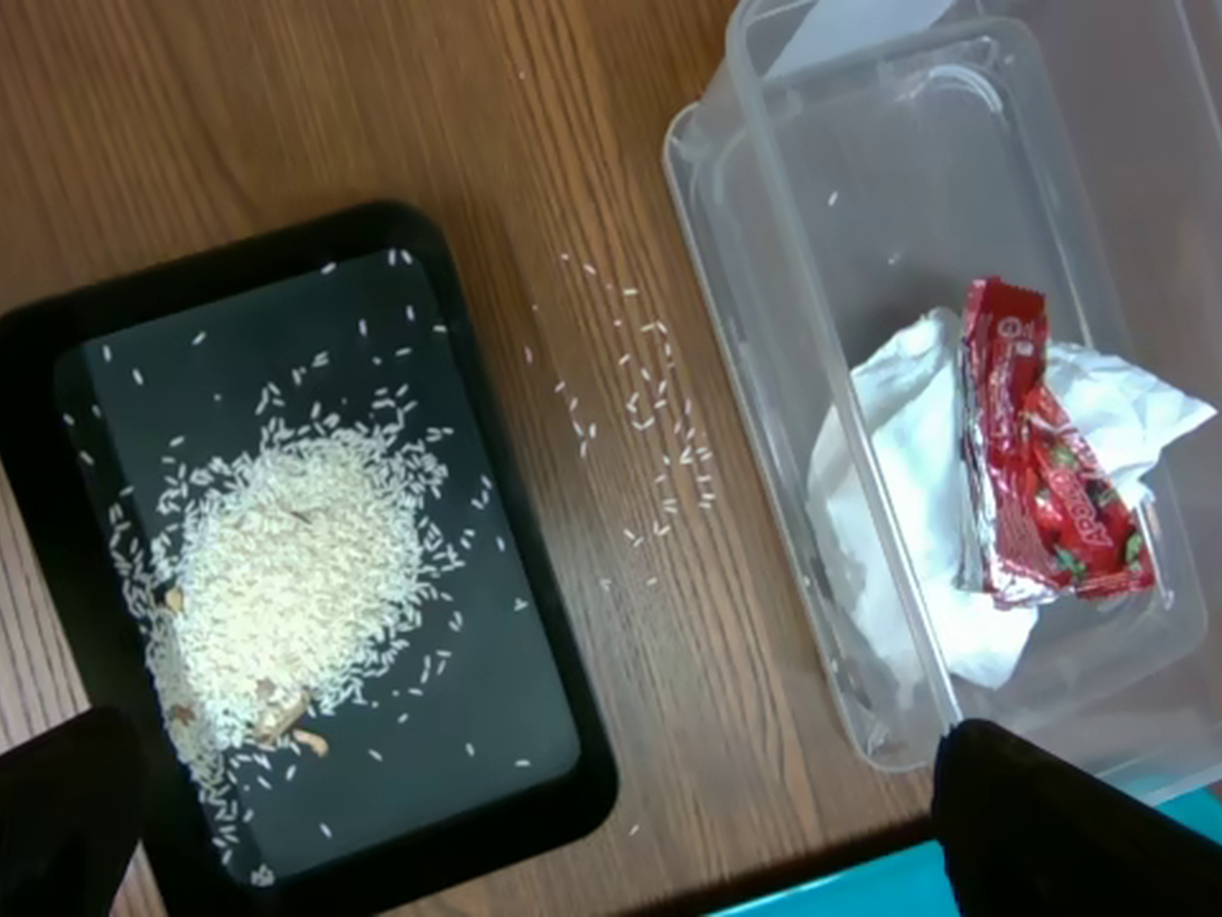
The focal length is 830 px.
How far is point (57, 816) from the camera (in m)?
0.078
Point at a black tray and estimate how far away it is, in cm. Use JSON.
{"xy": [36, 357], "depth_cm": 33.6}
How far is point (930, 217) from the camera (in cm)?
38.6
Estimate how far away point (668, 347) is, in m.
0.378
